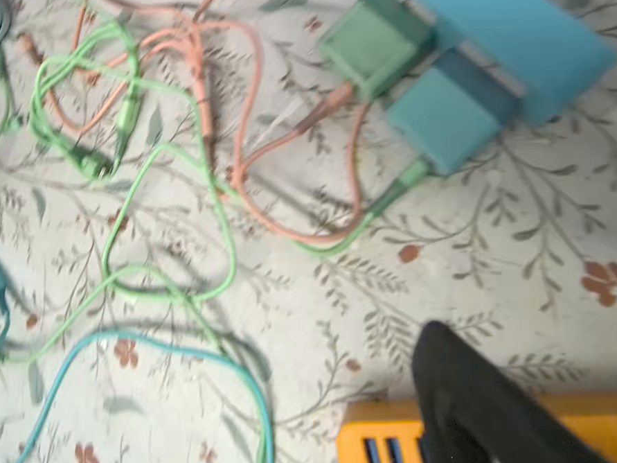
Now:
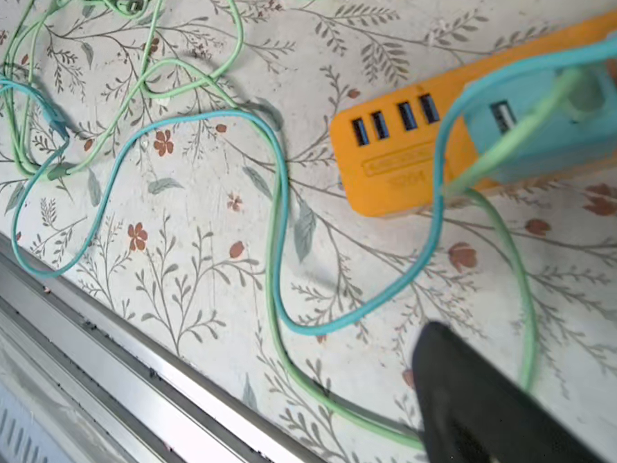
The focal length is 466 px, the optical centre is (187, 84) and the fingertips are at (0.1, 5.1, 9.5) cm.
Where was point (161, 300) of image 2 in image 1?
out of view
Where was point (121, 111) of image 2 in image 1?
[76, 292]
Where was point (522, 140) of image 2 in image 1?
out of view
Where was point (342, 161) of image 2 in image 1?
out of view
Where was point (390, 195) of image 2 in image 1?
out of view
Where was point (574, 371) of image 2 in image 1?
out of view
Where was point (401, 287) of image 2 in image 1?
out of view
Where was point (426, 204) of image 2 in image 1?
out of view
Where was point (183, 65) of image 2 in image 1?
[156, 262]
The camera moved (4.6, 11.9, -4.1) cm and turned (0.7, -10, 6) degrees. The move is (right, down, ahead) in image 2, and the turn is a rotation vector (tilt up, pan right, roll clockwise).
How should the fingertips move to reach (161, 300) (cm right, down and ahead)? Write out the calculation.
In image 1: out of view, so can't triangulate
Estimated depth: about 30.1 cm
Right of the camera: about -1.7 cm
Down from the camera: about 13.0 cm
From the fingertips = (right, down, depth) - fingertips = (-1.7, 13.0, 30.1) - (0.1, 5.1, 9.5) = (-1.8, 7.9, 20.6) cm
Would closing now pinch that exact spot? no
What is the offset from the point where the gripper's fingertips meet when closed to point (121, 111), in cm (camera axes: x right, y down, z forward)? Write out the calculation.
In image 1: (76, 292)
Lens distortion: small
With the camera's turn undone = (76, 292) rotated by (-0.7, 10, -6) degrees = (181, 300)
Shift in y = 300 - 111 = 189 px
Pixels from centre = 300 - 84 = 216 px
Depth = (focal length * move down - pixels from centre * move ahead) / shift = (466 * 11.9 - 216 * (-4.1)) / 189 = (5545.4 - (-885.6)) / 189 = 6431 / 189 = 34.0 cm
Right of the camera = (x - centre x) * depth / focal length = (121 - 187) * 34.0 / 466 = -4.8 cm
Down from the camera = (y - centre y) * depth / focal length = (111 - 84) * 34.0 / 466 = 2.0 cm
From the fingertips = (right, down, depth) - fingertips = (-4.8, 2.0, 34.0) - (0.1, 5.1, 9.5) = (-4.9, -3.1, 24.5) cm
Would closing now pinch that exact spot? no
